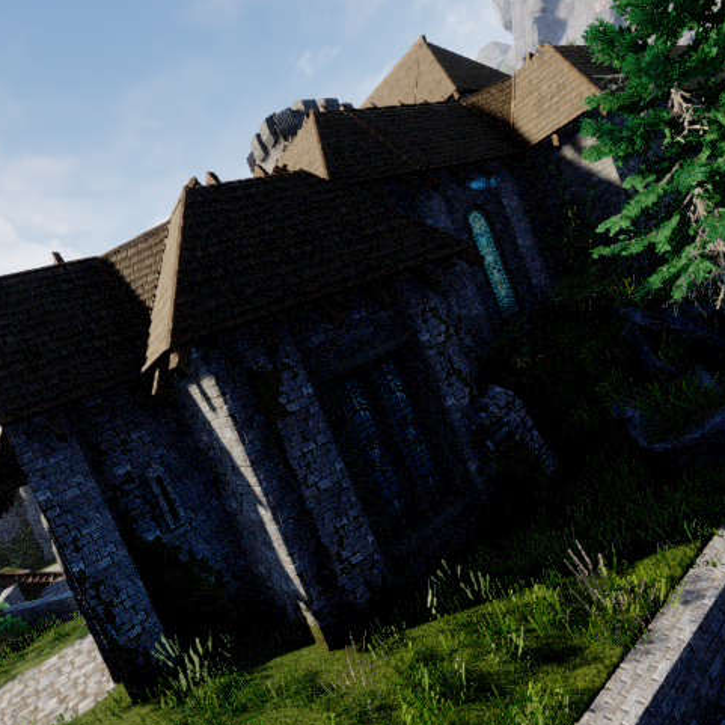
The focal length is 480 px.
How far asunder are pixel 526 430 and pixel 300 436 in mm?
5541

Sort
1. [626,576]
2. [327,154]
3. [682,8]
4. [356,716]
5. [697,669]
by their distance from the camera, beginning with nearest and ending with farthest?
[697,669]
[356,716]
[626,576]
[682,8]
[327,154]

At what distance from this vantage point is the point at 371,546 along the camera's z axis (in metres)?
8.79

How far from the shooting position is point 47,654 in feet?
42.3

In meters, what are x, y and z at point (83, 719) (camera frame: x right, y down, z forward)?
(-5.52, 7.07, 9.04)

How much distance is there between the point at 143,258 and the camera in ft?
36.5

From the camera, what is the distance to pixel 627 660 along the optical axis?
19.8ft

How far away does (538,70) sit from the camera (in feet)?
59.9

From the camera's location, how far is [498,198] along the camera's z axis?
17489 mm

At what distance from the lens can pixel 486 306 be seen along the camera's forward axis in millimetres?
16322

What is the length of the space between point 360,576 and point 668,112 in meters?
11.4

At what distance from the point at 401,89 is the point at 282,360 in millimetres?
28807

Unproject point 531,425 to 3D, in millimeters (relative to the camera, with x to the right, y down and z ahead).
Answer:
(3854, 1469, 11161)

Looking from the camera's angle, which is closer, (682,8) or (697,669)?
(697,669)

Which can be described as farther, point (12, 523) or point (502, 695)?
point (12, 523)

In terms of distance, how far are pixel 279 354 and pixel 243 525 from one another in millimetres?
3819

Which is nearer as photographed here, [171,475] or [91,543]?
[91,543]

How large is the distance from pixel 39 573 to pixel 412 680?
3383 centimetres

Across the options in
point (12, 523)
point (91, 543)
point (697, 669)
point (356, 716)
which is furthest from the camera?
point (12, 523)

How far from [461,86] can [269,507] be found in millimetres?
26112

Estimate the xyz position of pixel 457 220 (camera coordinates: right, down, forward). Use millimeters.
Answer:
(3106, -4647, 16267)

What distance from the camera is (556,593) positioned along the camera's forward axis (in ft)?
24.3

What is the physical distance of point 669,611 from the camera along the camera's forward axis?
6593 millimetres
